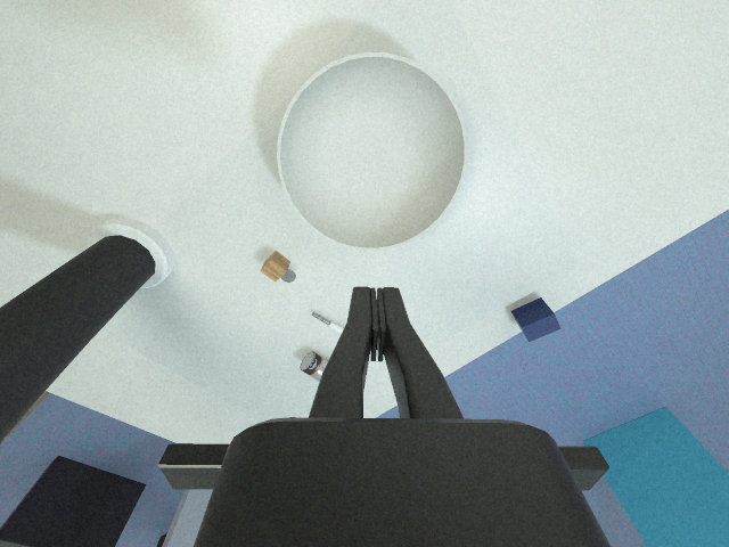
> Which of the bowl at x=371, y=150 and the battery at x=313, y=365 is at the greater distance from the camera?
The battery
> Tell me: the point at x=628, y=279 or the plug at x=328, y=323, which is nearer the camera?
The plug at x=328, y=323
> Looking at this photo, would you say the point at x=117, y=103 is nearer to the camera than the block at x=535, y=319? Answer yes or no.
Yes
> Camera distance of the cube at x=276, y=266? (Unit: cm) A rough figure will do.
38 cm
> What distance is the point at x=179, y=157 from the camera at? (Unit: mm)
334 mm
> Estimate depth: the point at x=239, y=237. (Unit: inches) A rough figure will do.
15 in
